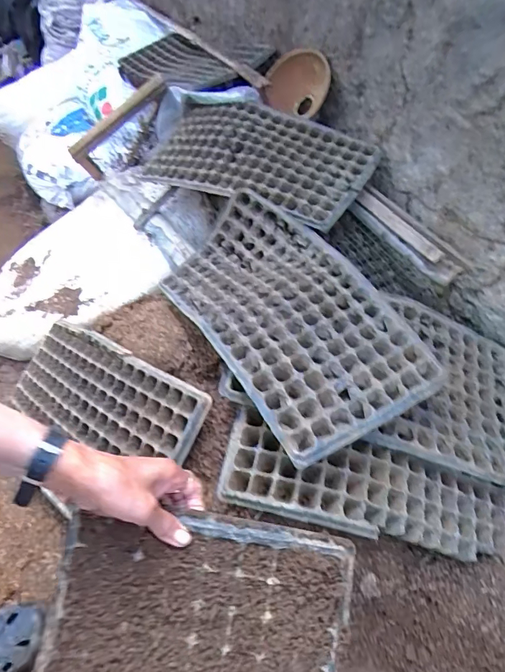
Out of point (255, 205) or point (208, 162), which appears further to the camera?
point (208, 162)

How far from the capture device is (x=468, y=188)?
764 mm

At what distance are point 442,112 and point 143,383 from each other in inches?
28.17

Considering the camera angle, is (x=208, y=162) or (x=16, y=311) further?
(x=16, y=311)

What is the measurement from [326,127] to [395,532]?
0.857m

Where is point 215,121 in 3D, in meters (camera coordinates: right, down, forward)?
(-0.089, -0.518, 1.029)

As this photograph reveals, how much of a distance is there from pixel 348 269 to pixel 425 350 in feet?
0.628

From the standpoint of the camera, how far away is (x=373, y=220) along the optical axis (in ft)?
2.867

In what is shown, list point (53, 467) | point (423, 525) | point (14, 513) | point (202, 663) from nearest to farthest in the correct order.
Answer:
point (53, 467) < point (202, 663) < point (423, 525) < point (14, 513)

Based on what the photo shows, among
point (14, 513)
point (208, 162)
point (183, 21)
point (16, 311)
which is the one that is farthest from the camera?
point (183, 21)

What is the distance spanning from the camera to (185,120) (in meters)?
1.119

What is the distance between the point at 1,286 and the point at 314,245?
918 millimetres

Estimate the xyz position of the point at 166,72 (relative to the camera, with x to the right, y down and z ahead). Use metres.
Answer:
(-0.296, -0.906, 1.463)

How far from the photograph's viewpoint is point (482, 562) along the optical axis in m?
0.650

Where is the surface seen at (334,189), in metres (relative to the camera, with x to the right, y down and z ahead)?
(0.166, -0.297, 0.863)

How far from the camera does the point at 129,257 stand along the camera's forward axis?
1.121 m

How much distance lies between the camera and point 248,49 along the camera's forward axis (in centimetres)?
114.6

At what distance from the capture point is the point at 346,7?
2.777 feet

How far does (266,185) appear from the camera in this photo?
0.884 meters

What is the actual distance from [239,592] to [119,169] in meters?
1.357

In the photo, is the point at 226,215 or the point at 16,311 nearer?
the point at 226,215

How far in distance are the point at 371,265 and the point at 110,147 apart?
0.932m

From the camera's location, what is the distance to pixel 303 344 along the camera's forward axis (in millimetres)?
659
